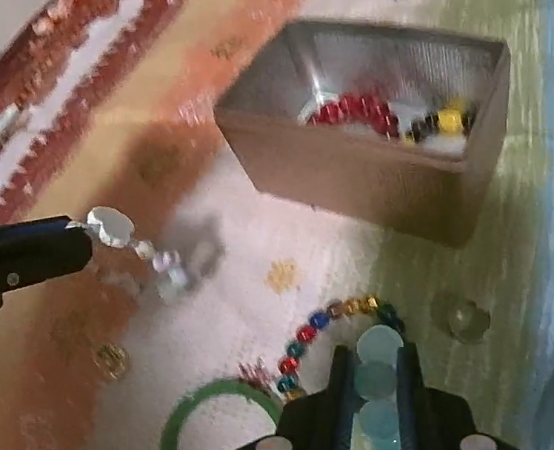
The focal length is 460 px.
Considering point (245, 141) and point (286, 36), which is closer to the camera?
point (245, 141)

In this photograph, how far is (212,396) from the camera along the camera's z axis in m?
0.230

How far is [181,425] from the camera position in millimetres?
225

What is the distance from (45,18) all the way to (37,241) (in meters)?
0.703

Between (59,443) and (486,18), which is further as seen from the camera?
(486,18)

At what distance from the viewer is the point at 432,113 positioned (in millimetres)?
279

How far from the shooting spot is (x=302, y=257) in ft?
0.837

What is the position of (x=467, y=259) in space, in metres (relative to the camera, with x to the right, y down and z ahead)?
(0.099, 0.017, 0.222)

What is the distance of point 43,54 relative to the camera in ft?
1.921

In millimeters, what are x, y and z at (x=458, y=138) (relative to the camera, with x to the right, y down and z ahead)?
(111, -56, 264)

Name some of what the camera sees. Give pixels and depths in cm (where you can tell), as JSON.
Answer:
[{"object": "light blue bead bracelet", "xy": [378, 388]}, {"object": "brown open box", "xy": [378, 187], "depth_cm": 22.0}, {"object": "green ring", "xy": [186, 425]}, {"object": "multicolored bead bracelet", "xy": [306, 333]}]

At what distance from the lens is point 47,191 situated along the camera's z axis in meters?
0.389

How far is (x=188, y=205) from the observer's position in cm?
30.9

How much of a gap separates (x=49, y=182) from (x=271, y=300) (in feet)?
0.902

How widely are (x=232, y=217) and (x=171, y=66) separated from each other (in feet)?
0.716

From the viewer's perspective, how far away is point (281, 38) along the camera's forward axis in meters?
0.276

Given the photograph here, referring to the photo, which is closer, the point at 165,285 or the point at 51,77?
the point at 165,285

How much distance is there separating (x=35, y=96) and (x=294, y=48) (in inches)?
16.01
